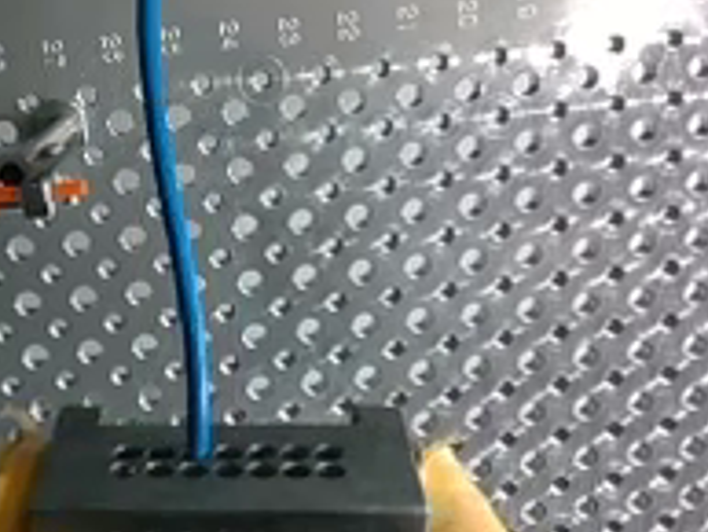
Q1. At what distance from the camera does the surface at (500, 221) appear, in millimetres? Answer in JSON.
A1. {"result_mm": 406}

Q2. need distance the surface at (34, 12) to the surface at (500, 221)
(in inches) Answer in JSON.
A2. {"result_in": 7.0}

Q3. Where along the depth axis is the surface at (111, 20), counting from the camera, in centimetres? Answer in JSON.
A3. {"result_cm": 36.7}

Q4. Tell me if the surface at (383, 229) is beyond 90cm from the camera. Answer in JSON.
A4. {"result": false}

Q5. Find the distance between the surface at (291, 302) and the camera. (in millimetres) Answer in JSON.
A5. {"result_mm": 397}

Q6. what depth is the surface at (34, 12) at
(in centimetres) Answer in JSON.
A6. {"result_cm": 36.2}

